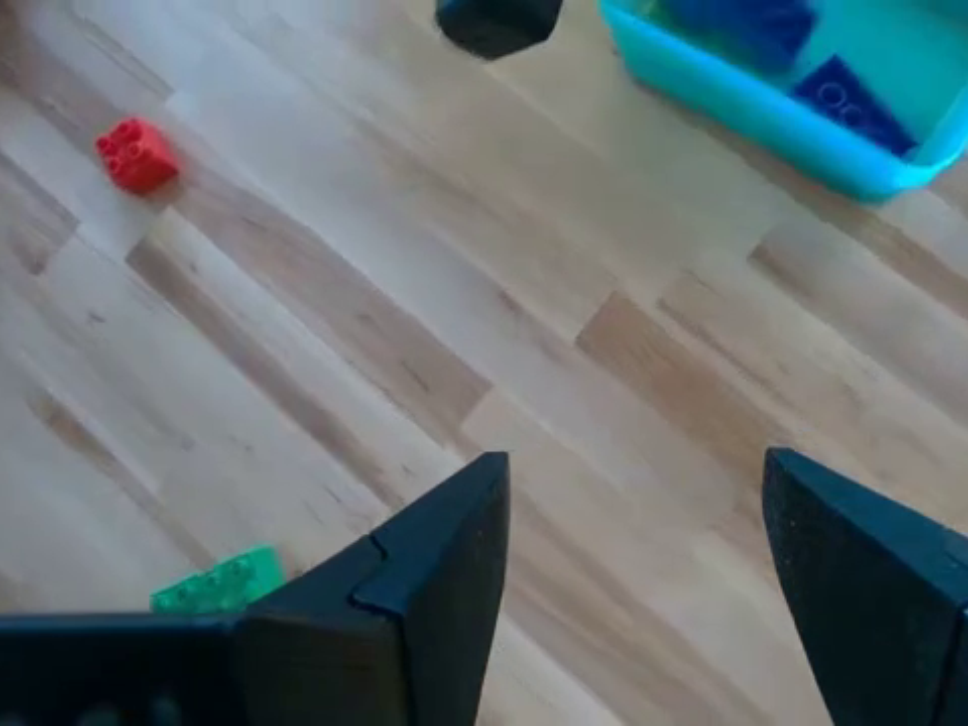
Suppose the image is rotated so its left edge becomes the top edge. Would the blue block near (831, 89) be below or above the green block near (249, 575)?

below

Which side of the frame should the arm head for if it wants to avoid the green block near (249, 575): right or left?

right

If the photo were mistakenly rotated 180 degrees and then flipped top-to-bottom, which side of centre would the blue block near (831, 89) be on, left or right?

left

